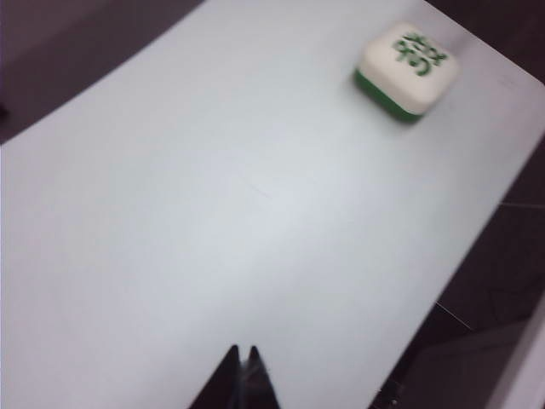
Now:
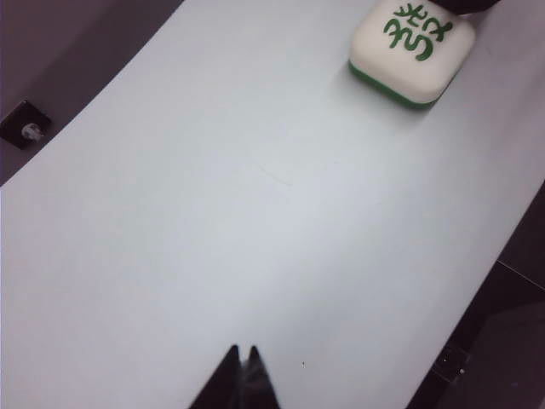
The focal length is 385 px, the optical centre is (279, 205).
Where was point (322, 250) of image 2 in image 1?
[297, 262]
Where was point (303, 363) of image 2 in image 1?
[272, 370]
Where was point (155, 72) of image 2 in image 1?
[148, 77]
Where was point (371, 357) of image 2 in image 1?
[337, 367]
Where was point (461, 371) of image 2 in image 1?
[394, 401]
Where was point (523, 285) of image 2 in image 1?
[452, 324]
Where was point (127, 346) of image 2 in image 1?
[91, 345]
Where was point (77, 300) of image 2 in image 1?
[40, 293]
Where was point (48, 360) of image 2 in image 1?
[0, 354]
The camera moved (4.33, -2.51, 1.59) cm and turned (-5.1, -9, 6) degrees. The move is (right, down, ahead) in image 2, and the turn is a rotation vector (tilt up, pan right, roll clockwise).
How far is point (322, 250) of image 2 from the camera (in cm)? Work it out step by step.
Match in image 1: (297, 262)
Lens distortion: small
With the camera's turn undone = (297, 262) rotated by (5.1, 9, -6) degrees = (362, 223)
Parallax in x = 362 - 322 = 40 px
Pixels from centre = 362 - 279 = 83 px
Depth = (focal length * move right - pixels from centre * move ahead) / parallax = (385 * 4.33 - 83 * 1.59) / 40 = (1667.05 - 131.97) / 40 = 1535.08 / 40 = 38.4 cm
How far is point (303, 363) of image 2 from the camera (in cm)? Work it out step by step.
Match in image 1: (272, 370)
Lens distortion: small
With the camera's turn undone = (272, 370) rotated by (5.1, 9, -6) degrees = (347, 329)
Parallax in x = 347 - 303 = 44 px
Pixels from centre = 347 - 279 = 68 px
Depth = (focal length * move right - pixels from centre * move ahead) / parallax = (385 * 4.33 - 68 * 1.59) / 44 = (1667.05 - 108.12) / 44 = 1558.93 / 44 = 35.4 cm
